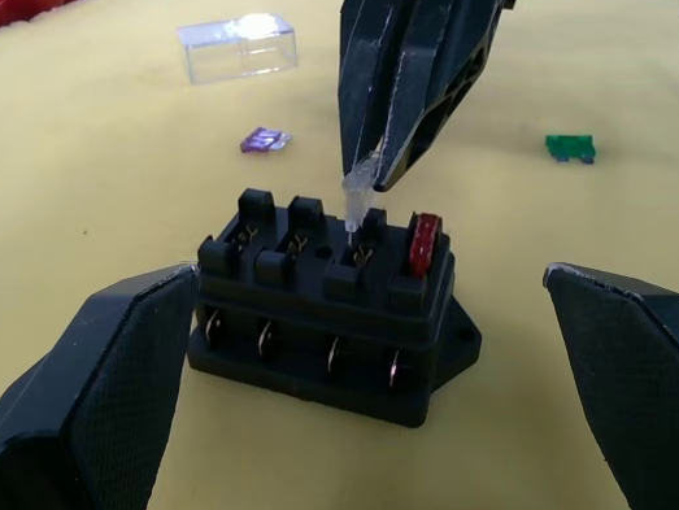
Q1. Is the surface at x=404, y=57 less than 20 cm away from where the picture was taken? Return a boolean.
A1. True

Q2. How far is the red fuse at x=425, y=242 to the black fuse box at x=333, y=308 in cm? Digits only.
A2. 2.7

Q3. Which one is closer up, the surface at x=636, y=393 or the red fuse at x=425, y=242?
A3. surface at x=636, y=393

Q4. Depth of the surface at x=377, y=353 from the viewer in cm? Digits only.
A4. 12.7

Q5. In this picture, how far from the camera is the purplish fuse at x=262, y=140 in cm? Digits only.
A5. 23.3

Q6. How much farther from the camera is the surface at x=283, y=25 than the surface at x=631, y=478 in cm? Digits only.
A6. 23.1

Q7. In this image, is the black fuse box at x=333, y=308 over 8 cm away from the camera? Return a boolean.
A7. True

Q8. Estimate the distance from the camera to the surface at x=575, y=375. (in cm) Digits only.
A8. 9.5

